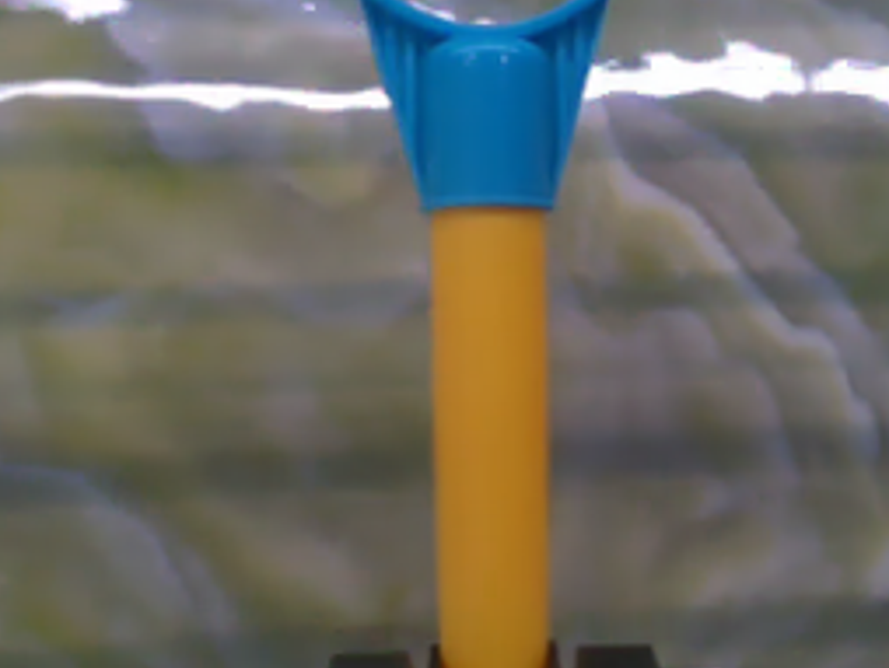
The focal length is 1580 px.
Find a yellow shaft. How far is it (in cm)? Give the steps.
Location: (491, 295)
Opposite edges: (434, 469), (546, 467)
Size in pixels = sqrt((546 - 434)**2 + (469 - 467)**2) = 112 px
True size ~ 1.1 cm
Depth = focal length * true size / size in pixels = 1580 * 1.1 / 112 = 15.5 cm
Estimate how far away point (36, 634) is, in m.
0.322
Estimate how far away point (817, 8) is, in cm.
41.5
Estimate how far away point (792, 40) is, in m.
0.410
